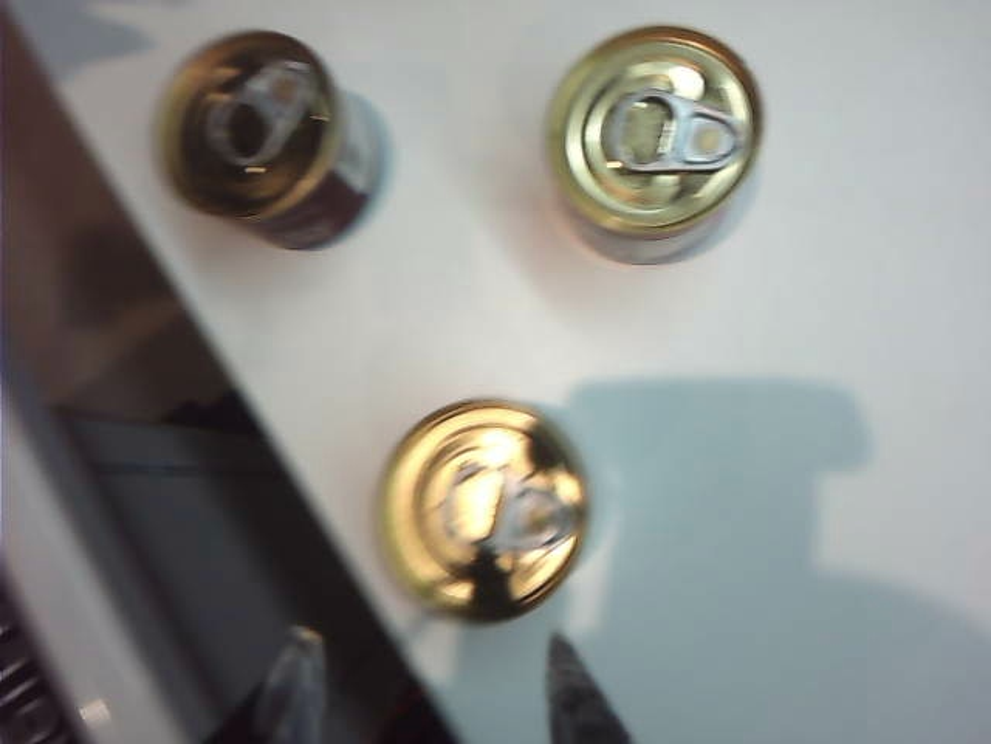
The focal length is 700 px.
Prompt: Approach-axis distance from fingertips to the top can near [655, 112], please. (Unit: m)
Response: I'd say 0.131 m.

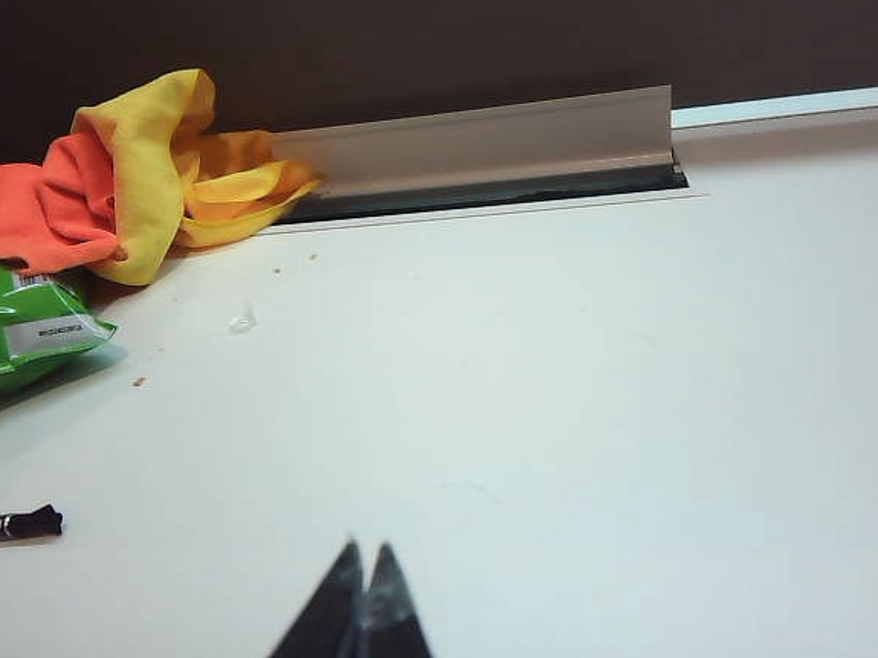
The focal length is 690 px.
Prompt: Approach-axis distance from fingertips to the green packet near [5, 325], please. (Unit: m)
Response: I'd say 0.286 m.

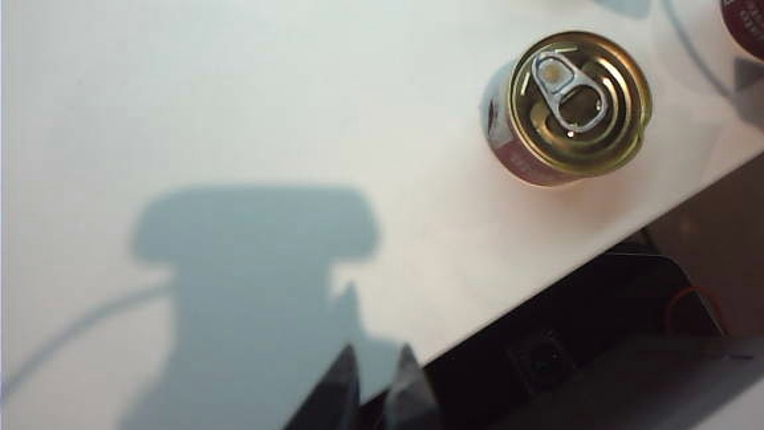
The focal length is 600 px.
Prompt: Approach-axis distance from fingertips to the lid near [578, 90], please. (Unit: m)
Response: I'd say 0.134 m.

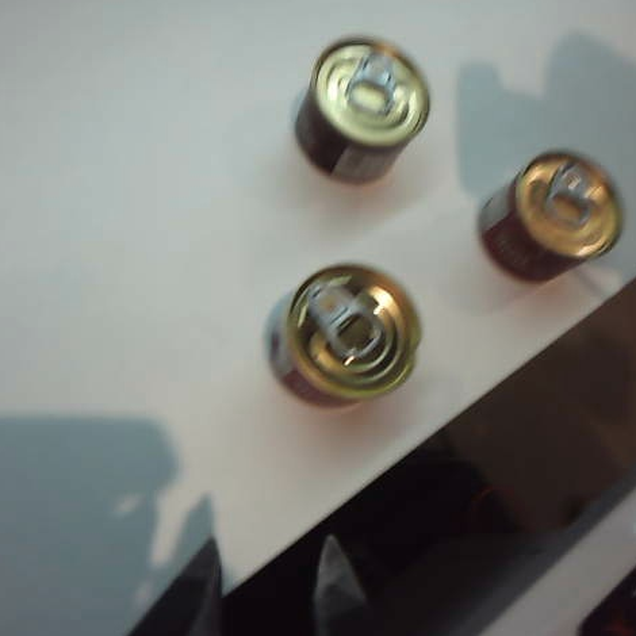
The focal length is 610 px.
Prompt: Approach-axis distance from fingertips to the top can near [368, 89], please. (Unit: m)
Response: I'd say 0.216 m.

